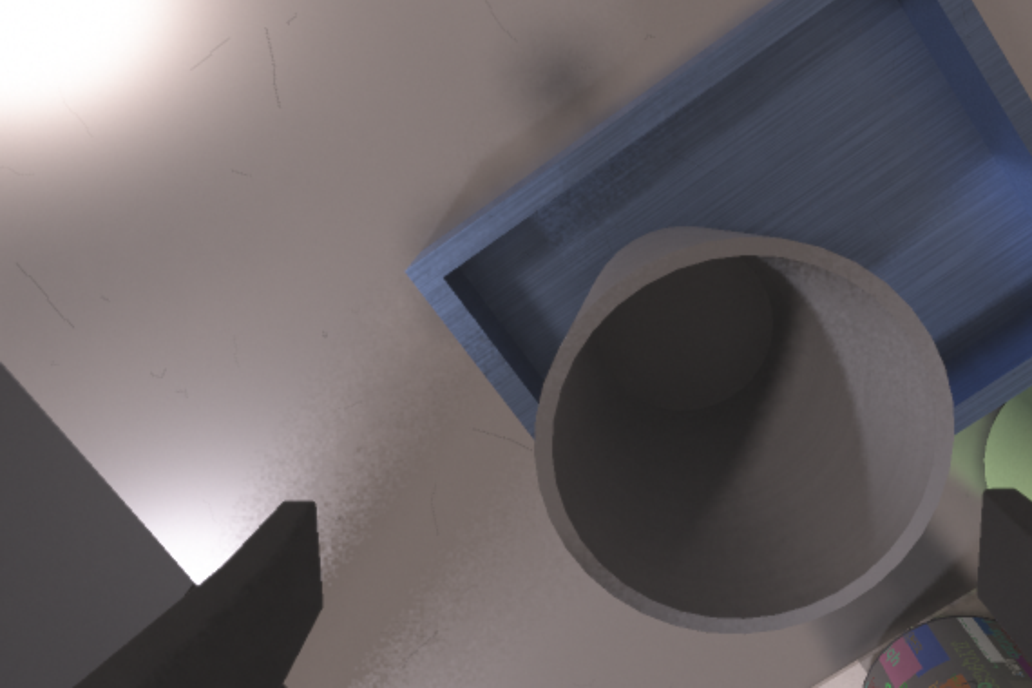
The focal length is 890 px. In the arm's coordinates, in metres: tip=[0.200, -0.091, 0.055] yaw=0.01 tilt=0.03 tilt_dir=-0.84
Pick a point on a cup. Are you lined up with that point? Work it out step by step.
Cup: pixel (741, 430)
Spot straight below the gripper: (618, 386)
Error right in the image: about 0.028 m
Error up in the image: about -0.006 m
Image right, in the arm's axes = (cos(yaw), sin(yaw)) = (cos(0.01), sin(0.01)) = (1.000, 0.010)
Image up, in the arm's axes = (-sin(yaw), cos(yaw)) = (-0.010, 1.000)
Move = error right * image right + error up * image up = 0.028 * (1.000, 0.010) + (-0.006) * (-0.010, 1.000) = (0.028, -0.006) m
Goal = tip + move = (0.200, -0.091) + (0.028, -0.006) = (0.228, -0.097) m
Distance to move = sqrt(0.028^2 + (-0.006)^2) = 0.029 m
Lined up (within 0.02 m)? 0.029 >= 0.02, so no
